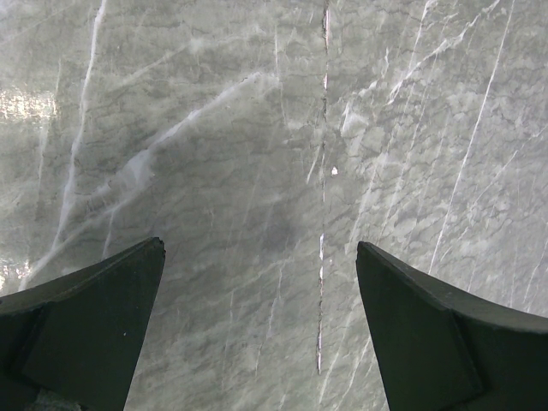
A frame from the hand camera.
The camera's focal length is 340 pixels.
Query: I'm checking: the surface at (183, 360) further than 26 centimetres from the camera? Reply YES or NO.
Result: NO
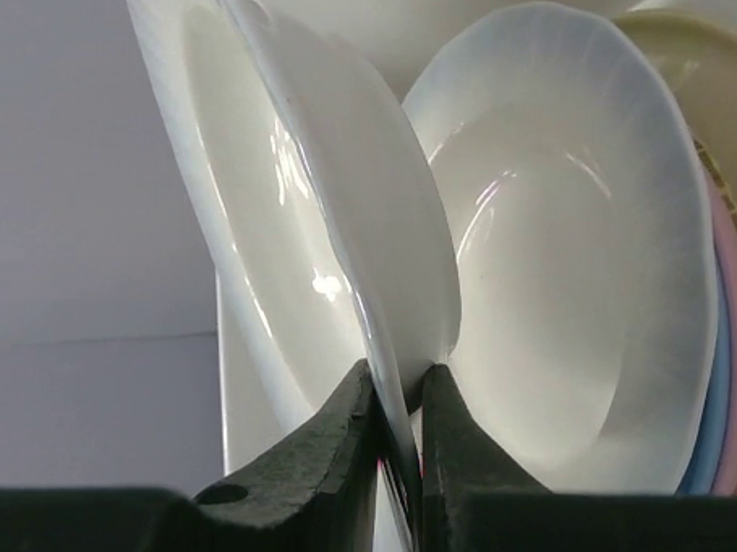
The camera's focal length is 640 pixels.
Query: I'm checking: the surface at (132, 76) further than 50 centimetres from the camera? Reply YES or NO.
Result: NO
